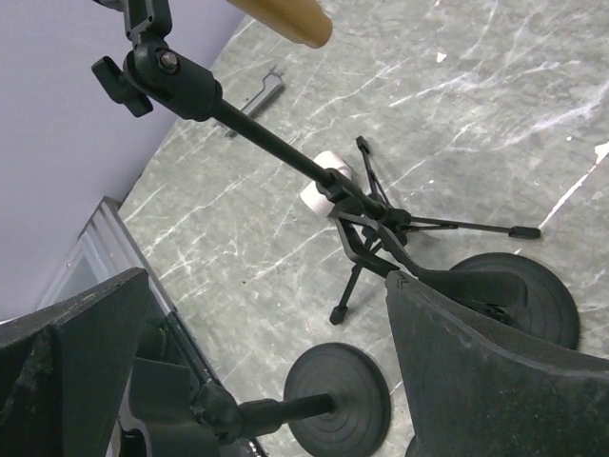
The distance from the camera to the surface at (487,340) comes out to 84 mm.
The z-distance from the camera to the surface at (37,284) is 716 mm.
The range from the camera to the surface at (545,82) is 376 mm.
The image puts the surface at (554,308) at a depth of 318 mm.
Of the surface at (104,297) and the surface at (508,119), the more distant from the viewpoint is the surface at (508,119).
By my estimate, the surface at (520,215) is 361 mm from the camera.
